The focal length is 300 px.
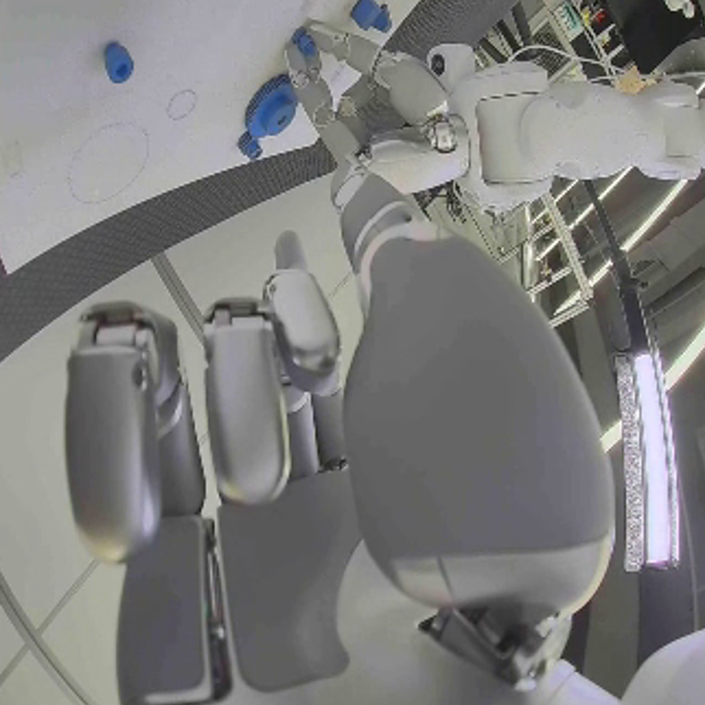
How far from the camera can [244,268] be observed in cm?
119.1

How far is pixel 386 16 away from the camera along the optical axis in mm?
204

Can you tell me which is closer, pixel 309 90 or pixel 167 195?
pixel 309 90

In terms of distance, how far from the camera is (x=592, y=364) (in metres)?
2.03

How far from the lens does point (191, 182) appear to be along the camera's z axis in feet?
0.84

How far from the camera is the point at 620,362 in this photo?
476 mm

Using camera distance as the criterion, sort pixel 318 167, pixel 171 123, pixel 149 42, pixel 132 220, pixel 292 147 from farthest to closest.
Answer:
1. pixel 318 167
2. pixel 292 147
3. pixel 132 220
4. pixel 171 123
5. pixel 149 42

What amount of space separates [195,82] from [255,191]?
260 mm

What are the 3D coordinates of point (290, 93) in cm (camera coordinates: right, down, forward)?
(-6.3, -19.4, 23.0)

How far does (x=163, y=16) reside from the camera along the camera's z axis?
0.10 meters

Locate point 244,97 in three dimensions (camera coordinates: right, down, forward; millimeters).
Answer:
(-100, -176, 208)

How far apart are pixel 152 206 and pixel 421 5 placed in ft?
1.18

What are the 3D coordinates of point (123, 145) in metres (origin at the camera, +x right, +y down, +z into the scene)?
(-0.166, -0.109, 0.151)

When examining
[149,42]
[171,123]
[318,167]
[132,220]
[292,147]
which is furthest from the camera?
[318,167]

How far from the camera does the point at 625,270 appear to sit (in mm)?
455

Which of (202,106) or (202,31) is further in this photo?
(202,106)

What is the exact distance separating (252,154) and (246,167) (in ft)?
0.22

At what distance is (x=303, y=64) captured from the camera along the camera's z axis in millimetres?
189

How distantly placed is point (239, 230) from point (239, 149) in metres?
1.05

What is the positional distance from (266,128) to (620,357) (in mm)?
725

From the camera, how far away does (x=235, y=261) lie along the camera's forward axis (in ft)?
3.88

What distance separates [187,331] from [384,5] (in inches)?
41.02

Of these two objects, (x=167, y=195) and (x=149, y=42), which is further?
(x=167, y=195)
